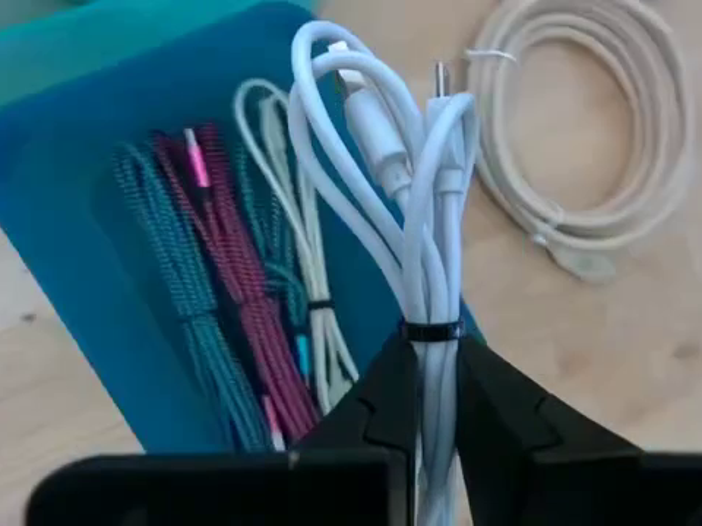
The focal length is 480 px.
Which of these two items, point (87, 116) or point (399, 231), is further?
point (87, 116)

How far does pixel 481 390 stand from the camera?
75mm

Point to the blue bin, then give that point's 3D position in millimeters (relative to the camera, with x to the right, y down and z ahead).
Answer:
[47, 162], at (-126, -42, 206)

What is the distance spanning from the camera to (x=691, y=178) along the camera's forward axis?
28.4 cm

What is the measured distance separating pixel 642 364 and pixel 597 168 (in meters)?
0.12

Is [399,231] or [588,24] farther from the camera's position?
[588,24]

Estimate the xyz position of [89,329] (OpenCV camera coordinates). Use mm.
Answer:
(-93, 24, 176)

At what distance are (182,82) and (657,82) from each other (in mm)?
275

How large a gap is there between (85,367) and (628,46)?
34.7 centimetres

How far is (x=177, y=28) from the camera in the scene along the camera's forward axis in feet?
0.71

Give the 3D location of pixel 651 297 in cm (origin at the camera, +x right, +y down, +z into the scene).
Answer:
(18.8, 2.1, 28.1)

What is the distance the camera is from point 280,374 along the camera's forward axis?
0.22m

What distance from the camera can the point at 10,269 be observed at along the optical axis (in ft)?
0.72

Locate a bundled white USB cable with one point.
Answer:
[404, 192]

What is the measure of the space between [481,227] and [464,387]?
0.19m

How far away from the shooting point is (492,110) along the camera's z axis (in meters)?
0.26

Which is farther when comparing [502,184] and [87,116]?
[502,184]

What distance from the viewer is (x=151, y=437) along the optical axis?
0.18 m

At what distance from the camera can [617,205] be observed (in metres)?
0.26
